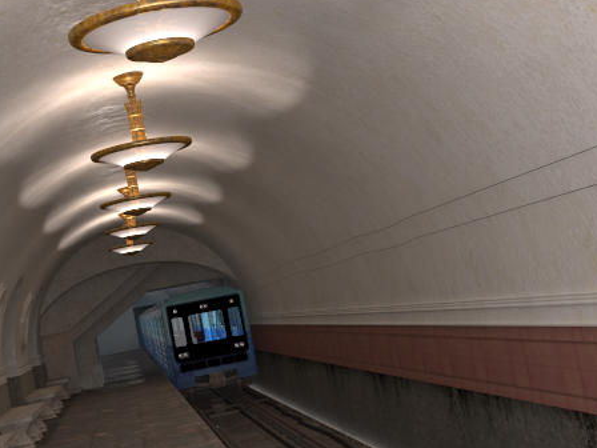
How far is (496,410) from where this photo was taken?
11752mm

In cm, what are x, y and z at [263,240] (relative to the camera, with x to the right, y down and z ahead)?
(-68, 32, 2264)

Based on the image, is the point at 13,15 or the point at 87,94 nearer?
the point at 13,15

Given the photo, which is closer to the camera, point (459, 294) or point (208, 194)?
point (459, 294)

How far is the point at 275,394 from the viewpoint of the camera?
29.7 m

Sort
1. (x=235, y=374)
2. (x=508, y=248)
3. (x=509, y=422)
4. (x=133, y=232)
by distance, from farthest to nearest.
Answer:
1. (x=235, y=374)
2. (x=133, y=232)
3. (x=509, y=422)
4. (x=508, y=248)

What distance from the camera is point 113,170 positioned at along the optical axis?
18335 mm

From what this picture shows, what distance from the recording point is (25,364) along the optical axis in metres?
25.4

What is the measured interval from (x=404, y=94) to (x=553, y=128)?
206 cm

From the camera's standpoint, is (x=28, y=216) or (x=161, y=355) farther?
(x=161, y=355)

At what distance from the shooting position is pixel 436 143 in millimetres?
10393

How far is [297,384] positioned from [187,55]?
15.2 m

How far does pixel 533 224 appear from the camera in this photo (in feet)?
30.8

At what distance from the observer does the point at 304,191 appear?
1620 centimetres

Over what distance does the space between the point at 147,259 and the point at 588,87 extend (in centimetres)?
2396

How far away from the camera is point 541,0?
6981 millimetres

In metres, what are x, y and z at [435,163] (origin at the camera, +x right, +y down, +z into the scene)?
(1.23, -0.54, 10.80)

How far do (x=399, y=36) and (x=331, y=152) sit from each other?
14.9 feet

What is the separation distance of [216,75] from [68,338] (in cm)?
2106

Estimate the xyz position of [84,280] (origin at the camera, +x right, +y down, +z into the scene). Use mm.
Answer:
(-5612, 1484, 30706)

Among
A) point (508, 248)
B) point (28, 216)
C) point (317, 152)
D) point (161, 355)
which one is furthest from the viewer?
point (161, 355)

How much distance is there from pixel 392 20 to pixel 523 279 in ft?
8.66

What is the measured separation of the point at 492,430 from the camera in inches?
472
